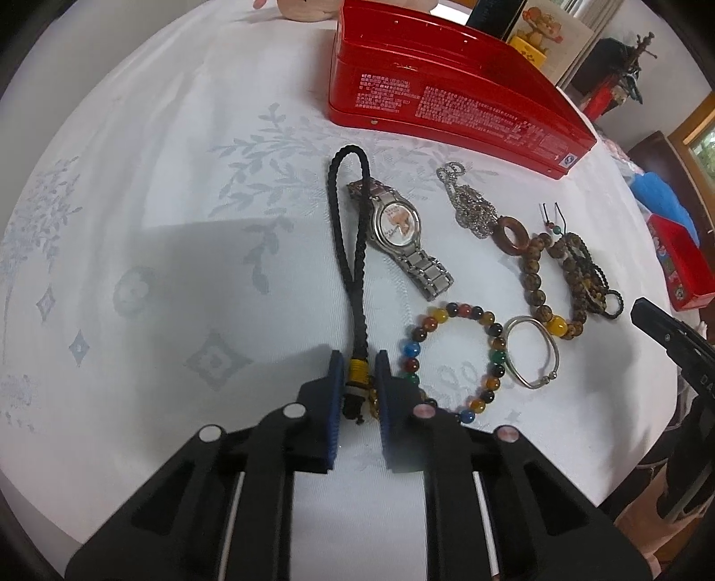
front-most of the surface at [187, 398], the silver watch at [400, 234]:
surface at [187, 398]
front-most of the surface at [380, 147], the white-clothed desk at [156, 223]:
white-clothed desk at [156, 223]
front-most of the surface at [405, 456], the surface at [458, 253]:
surface at [405, 456]
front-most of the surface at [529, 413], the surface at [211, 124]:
surface at [529, 413]
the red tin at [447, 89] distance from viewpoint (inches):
5.5
